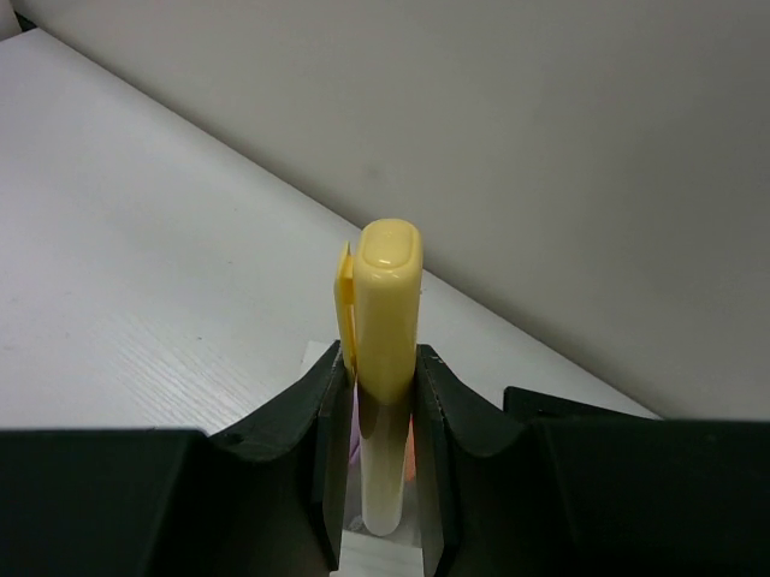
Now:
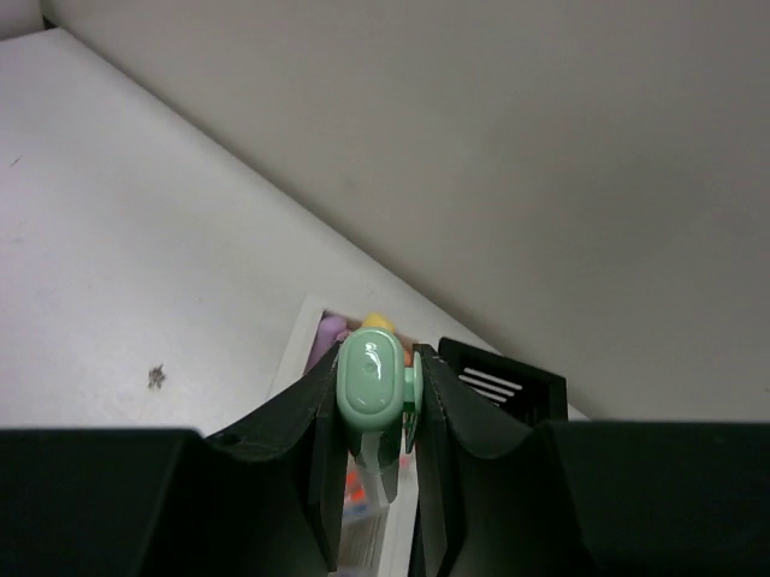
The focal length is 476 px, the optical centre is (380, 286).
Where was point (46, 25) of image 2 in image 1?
[22, 27]
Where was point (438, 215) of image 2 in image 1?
[493, 205]
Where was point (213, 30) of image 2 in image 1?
[188, 0]
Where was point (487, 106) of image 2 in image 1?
[555, 43]
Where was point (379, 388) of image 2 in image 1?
moved
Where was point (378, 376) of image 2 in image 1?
moved
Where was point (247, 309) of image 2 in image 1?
[258, 347]
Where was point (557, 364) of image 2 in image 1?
[669, 387]
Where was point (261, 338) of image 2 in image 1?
[278, 384]
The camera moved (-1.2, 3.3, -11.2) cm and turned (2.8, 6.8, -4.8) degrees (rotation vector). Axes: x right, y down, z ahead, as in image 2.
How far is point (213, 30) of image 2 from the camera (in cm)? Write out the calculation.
Match in image 1: (188, 0)
Lens distortion: small
With the camera's turn undone = (188, 0) rotated by (-2.8, -6.8, 4.8) degrees = (151, -1)
Disparity in x = 151 - 213 = -62 px
Pixels from centre = 151 - 380 = -229 px
Depth = (focal length * move right - pixels from centre * move ahead) / disparity = (476 * (-1.2) - (-229) * (-11.2)) / (-62) = (-571.2 - 2564.8) / (-62) = -3136 / (-62) = 50.6 cm
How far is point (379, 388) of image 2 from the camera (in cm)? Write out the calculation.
Match in image 1: it moved, so can't triangulate
Estimated depth: about 10.9 cm
